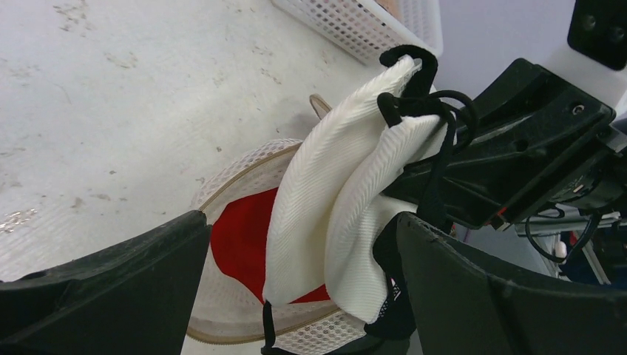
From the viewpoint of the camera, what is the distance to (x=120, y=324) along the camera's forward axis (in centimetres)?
8.2

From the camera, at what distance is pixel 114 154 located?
0.25 metres

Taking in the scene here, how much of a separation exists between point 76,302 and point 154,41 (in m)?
0.30

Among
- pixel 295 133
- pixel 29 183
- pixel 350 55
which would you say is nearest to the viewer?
pixel 29 183

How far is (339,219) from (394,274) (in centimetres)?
6.4

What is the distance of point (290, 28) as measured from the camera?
0.42 metres

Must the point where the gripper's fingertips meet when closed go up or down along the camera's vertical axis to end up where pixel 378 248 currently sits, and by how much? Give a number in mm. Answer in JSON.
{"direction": "down", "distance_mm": 20}

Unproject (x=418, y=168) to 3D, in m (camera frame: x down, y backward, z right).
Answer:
(-0.007, -0.159, 0.053)

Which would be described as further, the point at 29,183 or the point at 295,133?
the point at 295,133

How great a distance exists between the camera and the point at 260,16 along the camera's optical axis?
15.41 inches

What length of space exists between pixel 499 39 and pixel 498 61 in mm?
39

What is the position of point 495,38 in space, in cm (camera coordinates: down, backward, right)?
(-26.6, -58.8, 34.2)

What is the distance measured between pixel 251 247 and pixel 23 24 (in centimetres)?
23.9

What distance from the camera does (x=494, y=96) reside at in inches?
8.15

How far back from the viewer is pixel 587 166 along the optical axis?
0.18 metres

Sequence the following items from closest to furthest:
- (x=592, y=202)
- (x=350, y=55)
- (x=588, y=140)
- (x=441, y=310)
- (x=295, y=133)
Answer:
(x=441, y=310)
(x=588, y=140)
(x=592, y=202)
(x=295, y=133)
(x=350, y=55)

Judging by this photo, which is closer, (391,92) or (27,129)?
(391,92)

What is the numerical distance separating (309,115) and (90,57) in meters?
0.23

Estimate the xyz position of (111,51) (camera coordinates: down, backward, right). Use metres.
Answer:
(-0.112, -0.272, -0.172)

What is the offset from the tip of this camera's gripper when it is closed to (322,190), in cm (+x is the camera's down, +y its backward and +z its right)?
(-1.3, -0.1, 1.0)

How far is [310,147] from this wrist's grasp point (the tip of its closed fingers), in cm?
3.3

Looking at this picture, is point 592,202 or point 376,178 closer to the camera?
point 376,178

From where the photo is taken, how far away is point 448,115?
0.14 meters

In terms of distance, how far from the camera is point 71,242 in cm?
22.3

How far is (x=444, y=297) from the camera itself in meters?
0.09

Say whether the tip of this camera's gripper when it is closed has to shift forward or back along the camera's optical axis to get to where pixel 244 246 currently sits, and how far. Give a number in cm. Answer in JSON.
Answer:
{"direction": "forward", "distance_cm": 8.0}

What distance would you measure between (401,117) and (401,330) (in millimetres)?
136
